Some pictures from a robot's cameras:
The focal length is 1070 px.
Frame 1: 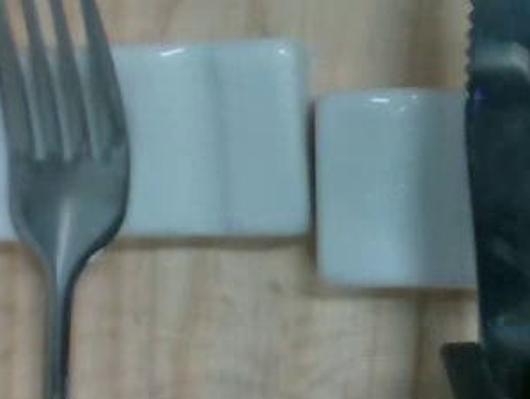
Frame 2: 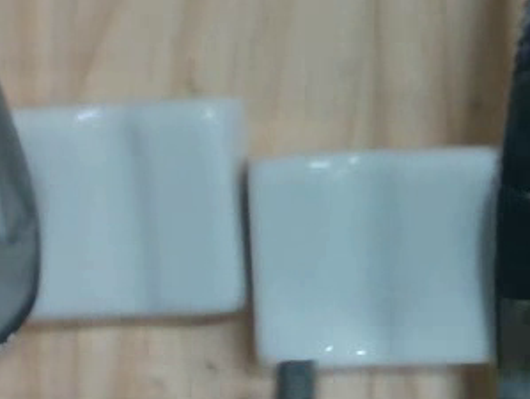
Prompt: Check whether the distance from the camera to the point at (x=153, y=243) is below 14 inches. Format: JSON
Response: {"estimate": true}

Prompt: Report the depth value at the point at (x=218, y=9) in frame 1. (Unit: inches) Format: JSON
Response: {"estimate_in": 8.8}

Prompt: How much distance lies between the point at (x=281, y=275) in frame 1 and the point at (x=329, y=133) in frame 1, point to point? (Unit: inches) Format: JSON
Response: {"estimate_in": 1.4}

